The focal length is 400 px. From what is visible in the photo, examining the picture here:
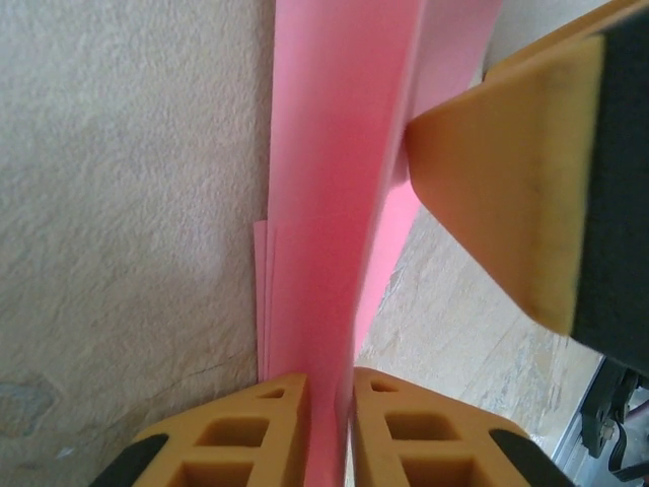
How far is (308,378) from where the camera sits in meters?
0.09

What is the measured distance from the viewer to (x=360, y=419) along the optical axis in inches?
2.67

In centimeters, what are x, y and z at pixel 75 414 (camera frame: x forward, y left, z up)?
(6.2, 3.9, -2.8)

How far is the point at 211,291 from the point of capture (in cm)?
7.4

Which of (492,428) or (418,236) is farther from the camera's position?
(418,236)

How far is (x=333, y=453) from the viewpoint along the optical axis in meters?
0.09

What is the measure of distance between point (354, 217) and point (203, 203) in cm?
3.4

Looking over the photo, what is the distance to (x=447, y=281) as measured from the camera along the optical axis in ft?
0.42

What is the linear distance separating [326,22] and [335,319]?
61mm

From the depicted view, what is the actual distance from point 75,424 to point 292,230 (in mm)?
49

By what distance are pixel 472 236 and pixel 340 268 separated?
3.4 centimetres

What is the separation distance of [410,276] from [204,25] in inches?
3.22

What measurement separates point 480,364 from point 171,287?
0.13 meters

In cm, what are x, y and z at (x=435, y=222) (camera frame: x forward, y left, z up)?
(11.9, -3.5, 0.5)

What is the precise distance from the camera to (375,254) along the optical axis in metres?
0.10

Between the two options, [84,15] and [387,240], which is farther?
[387,240]

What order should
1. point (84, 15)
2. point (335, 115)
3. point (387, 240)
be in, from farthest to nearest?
point (387, 240), point (335, 115), point (84, 15)

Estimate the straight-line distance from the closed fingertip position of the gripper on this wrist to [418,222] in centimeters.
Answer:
5.1

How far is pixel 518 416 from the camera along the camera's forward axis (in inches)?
7.91

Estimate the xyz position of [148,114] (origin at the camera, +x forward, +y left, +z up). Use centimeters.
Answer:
(6.1, 2.7, 2.0)

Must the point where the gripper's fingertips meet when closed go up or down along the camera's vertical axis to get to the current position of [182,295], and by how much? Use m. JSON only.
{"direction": "up", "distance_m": 0.024}

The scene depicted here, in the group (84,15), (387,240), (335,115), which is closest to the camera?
(84,15)

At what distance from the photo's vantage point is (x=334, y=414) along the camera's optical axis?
9.0 cm

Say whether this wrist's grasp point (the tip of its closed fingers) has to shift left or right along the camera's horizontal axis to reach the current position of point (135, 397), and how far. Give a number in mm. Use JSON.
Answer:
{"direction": "left", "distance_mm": 33}

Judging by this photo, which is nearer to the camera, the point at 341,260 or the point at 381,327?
the point at 341,260

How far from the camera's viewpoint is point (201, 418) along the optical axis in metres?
0.07

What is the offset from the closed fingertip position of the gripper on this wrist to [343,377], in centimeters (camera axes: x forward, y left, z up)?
(-0.3, -0.4, 0.3)
